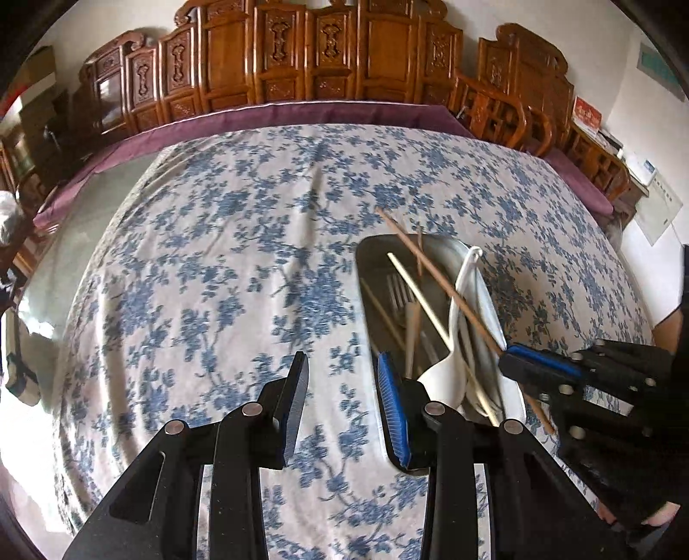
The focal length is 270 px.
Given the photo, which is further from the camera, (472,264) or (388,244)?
(388,244)

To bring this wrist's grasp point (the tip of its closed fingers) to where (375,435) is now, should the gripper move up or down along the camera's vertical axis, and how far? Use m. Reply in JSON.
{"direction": "down", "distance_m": 0.087}

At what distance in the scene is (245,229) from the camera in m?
0.321

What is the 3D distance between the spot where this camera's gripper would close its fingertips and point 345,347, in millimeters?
116

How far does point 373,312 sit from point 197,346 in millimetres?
183

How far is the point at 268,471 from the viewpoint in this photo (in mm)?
179

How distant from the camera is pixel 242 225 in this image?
324 millimetres

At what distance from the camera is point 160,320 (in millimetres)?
245

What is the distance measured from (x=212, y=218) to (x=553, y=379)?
1.335ft

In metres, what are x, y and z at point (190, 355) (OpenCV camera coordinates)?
(-0.154, 0.063, 0.229)

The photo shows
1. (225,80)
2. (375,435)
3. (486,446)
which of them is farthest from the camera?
(225,80)

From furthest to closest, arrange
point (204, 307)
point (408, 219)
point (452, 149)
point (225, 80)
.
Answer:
point (225, 80), point (452, 149), point (408, 219), point (204, 307)

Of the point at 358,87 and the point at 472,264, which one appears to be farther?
the point at 358,87

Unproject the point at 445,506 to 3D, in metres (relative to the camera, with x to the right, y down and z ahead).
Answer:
(0.023, 0.049, 0.043)

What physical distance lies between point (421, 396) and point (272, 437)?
0.055 m

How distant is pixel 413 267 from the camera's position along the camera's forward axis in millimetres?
285

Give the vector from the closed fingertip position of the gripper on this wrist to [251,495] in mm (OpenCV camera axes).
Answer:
(-22, 13, -84)

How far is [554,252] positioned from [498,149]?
1.199ft

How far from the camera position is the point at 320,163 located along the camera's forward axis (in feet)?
1.345

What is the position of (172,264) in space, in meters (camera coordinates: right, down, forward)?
(-0.219, -0.037, 0.286)

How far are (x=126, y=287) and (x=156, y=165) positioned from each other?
34.1cm

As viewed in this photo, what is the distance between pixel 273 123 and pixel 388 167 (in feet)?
1.945

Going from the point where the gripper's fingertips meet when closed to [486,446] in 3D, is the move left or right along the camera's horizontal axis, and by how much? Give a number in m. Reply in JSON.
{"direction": "right", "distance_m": 0.045}

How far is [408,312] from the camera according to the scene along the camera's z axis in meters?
0.264

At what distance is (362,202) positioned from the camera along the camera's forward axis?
0.357 meters

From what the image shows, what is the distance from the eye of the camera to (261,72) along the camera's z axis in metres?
0.804

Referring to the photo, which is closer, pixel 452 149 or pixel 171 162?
pixel 171 162
